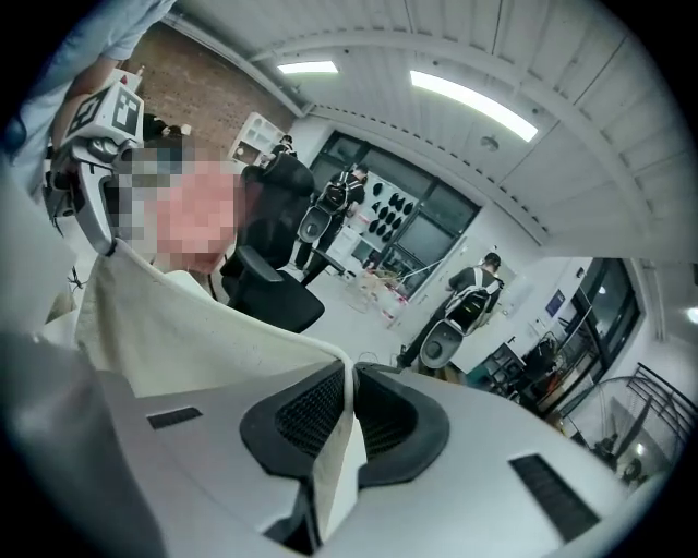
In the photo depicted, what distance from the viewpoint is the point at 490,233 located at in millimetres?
2086

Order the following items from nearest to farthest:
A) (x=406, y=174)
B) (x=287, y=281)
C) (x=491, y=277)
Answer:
(x=287, y=281)
(x=491, y=277)
(x=406, y=174)

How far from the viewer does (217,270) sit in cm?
129.6

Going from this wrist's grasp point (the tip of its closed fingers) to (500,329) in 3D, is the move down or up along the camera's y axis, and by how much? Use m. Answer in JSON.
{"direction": "down", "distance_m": 0.616}

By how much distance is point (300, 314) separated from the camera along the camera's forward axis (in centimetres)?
91.8

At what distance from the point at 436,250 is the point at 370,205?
1.52m

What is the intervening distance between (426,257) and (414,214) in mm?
831

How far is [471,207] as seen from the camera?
7.886 feet

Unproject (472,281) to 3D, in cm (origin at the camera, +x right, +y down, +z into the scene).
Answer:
(116.5, -0.9, 135.4)

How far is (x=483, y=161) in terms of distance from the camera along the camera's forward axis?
165.7 cm

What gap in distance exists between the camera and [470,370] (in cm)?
197.9

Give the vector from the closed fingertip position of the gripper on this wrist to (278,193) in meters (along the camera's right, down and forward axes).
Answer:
(-0.382, -0.541, 0.691)

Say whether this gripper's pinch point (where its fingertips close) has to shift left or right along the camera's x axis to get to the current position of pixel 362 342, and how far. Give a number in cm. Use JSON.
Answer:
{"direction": "right", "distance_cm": 15.4}

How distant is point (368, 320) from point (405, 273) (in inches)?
47.49

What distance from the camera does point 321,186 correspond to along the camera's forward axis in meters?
3.36

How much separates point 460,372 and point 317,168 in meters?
4.84

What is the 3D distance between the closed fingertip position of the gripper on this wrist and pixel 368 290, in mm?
2574

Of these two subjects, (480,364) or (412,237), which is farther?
(412,237)

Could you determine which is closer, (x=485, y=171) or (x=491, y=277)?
(x=491, y=277)

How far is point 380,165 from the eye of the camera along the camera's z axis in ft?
9.46

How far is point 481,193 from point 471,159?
55.8 centimetres

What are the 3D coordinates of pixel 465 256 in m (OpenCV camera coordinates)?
(1.562, -0.352, 1.957)

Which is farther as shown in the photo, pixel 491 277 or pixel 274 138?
pixel 274 138

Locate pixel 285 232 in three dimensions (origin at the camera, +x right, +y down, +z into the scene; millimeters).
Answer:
(-404, -313, 969)

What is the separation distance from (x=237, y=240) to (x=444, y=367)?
8.892ft

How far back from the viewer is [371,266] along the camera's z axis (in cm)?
303.3

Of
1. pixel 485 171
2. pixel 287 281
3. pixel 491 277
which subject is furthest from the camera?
pixel 485 171
